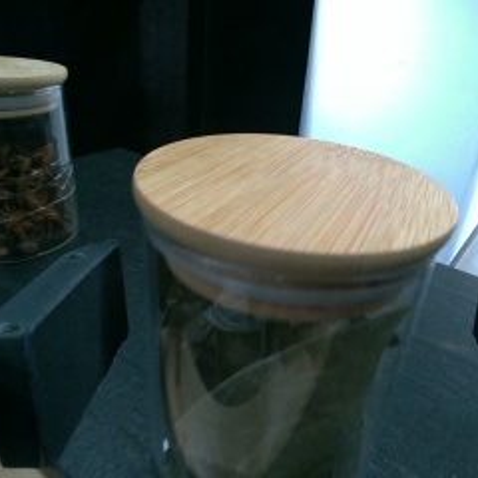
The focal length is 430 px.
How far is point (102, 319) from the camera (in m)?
0.085
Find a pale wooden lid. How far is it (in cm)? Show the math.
Position in the image: (287, 204)
Edge pixels: (135, 181), (450, 229)
Span in pixels = sqrt((450 - 135)**2 + (229 - 181)**2) = 319 px
Physical span ~ 5.8 cm
Distance = focal length * physical span / span in pixels = 430 * 5.8 / 319 = 7.8 cm
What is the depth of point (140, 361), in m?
0.158
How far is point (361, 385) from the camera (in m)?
0.091
